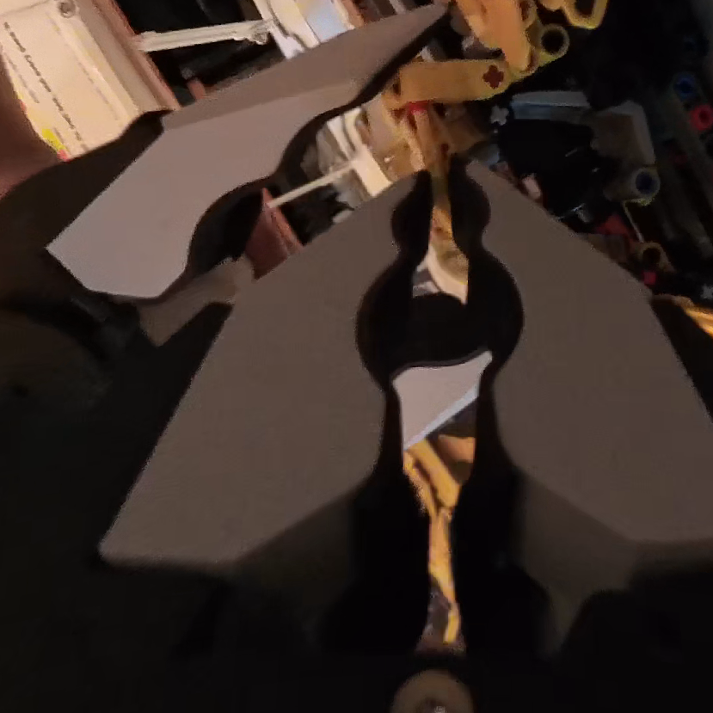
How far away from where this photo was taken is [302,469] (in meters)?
0.08

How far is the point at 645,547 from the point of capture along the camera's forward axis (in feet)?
0.22

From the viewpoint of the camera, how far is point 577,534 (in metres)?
0.07

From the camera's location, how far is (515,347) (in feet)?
0.32

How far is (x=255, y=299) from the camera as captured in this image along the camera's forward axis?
0.10 meters

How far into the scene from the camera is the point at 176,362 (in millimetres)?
91

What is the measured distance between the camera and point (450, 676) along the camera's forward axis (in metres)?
0.06

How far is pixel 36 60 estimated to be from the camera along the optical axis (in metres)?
0.47

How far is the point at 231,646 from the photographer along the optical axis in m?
0.07
